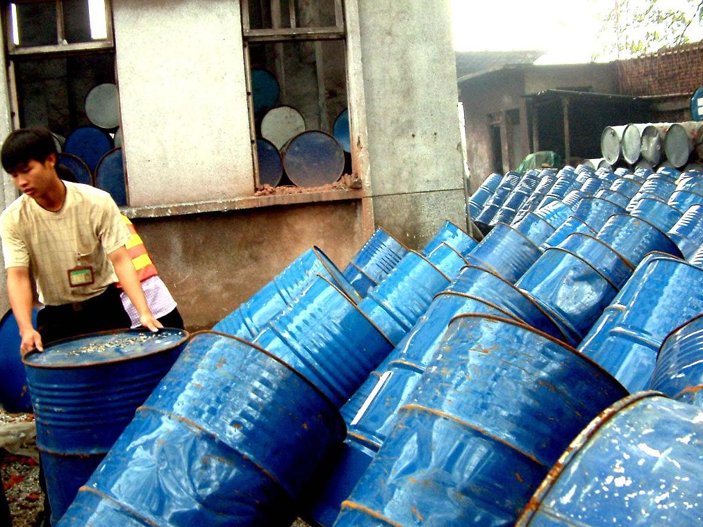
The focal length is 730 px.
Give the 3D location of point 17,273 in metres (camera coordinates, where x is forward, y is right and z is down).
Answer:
(2.95, -1.34, 0.04)

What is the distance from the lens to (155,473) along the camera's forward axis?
1.93 m

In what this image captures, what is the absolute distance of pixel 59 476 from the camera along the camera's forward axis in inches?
104

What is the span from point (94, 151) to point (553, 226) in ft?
14.4

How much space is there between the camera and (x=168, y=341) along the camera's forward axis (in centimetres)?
276

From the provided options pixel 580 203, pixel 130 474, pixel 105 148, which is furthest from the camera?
pixel 105 148

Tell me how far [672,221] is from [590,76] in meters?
13.9

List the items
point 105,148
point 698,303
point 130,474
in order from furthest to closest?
point 105,148 → point 698,303 → point 130,474

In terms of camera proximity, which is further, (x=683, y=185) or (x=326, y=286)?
(x=683, y=185)

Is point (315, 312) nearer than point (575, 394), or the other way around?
point (575, 394)

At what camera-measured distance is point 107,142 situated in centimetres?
703

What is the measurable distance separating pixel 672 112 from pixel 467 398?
15.5m

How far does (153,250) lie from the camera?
19.0 feet

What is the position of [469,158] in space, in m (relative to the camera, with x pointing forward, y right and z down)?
(19.30, 3.13, -2.78)

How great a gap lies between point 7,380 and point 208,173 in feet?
8.31

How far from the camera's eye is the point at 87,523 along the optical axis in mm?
1900

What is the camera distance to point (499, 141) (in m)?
18.1

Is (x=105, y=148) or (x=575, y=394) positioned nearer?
(x=575, y=394)

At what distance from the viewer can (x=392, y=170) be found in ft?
19.4

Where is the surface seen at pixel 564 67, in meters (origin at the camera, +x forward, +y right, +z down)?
(17.03, 4.99, -4.59)

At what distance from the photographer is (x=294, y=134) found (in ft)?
23.8

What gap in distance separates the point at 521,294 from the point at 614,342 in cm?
35

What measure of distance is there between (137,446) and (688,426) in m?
1.43
